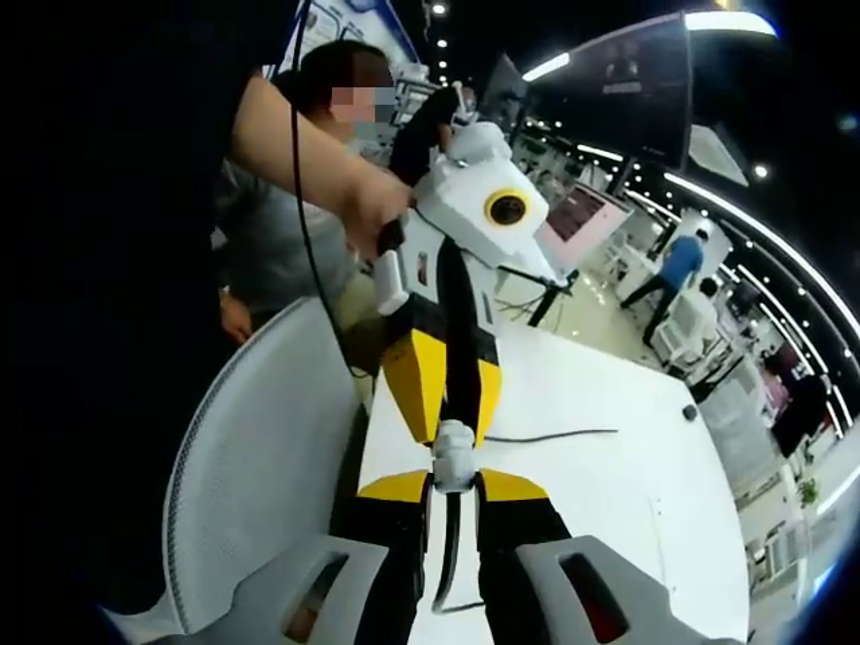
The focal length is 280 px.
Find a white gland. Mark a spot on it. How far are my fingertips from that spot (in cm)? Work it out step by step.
Where the fingertips would meet: pixel (450, 463), depth ≈ 12.5 cm
White gland: pixel (453, 456), depth ≈ 11.3 cm
Ahead = object depth - fingertip depth = 11.3 - 12.5 = -1.2 cm
Right of the fingertips ≈ 0.1 cm
Down from the fingertips ≈ -1.0 cm
Total distance = √(ahead² + right² + down²) = √((-1.2)² + 0.1² + (-1.0)²) = 1.6 cm
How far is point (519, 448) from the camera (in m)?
0.430
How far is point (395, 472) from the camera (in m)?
0.336
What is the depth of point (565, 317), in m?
2.604
